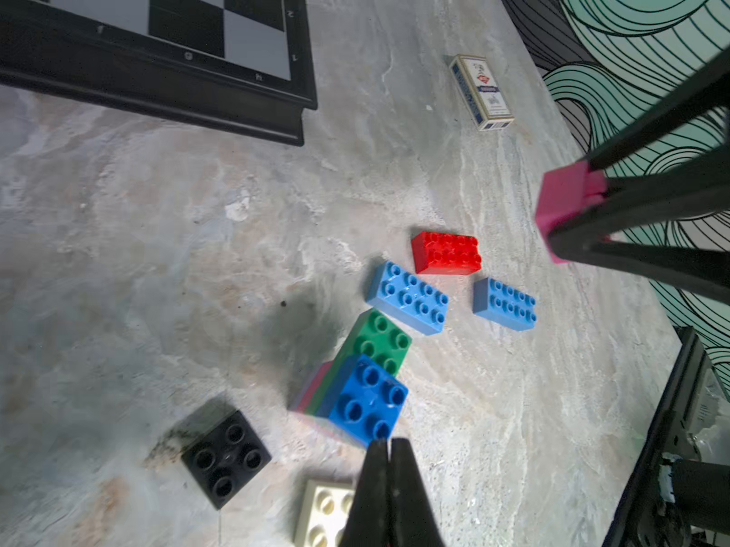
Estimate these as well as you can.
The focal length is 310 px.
Tell me: pixel <468, 344> or the cream brick located at <322, 514>, which is nearer the camera?
=> The cream brick located at <322, 514>
Along the viewing direction, how far away is pixel <378, 420>?
=> 5.4 inches
the blue square brick located at <367, 400> or the black brick located at <225, 455> nearer to camera
=> The blue square brick
Estimate, in the real 3D scene, the distance from pixel <321, 140> to the blue square brick located at <367, 400>.
=> 8.3 inches
Please report the distance between the lens and pixel <565, 488>.
=> 10.9 inches
distance from camera to pixel <197, 360>?
=> 7.4 inches
